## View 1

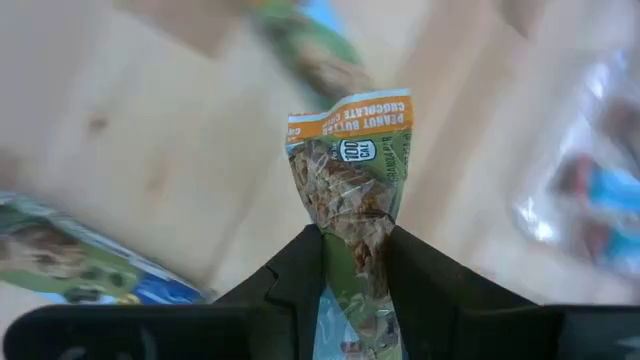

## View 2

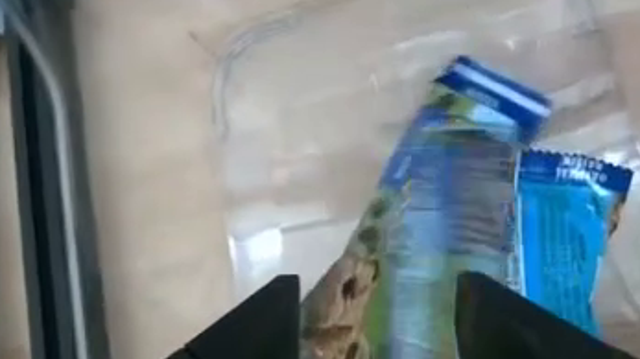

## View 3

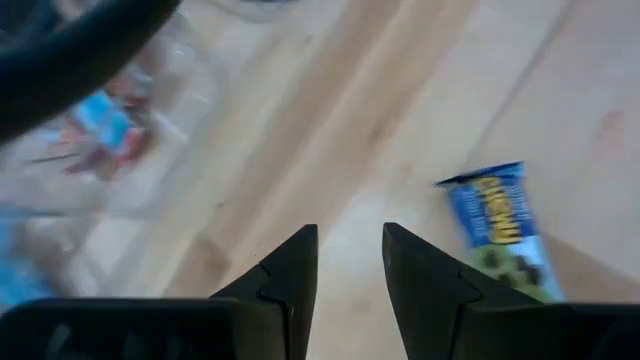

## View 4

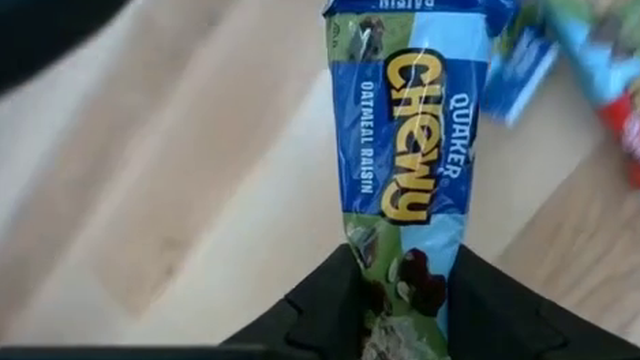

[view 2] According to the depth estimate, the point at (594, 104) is 203 millimeters from the camera.
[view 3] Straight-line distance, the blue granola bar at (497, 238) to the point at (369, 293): 72 millimeters.
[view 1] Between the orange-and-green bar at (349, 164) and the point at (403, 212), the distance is 129 millimeters.
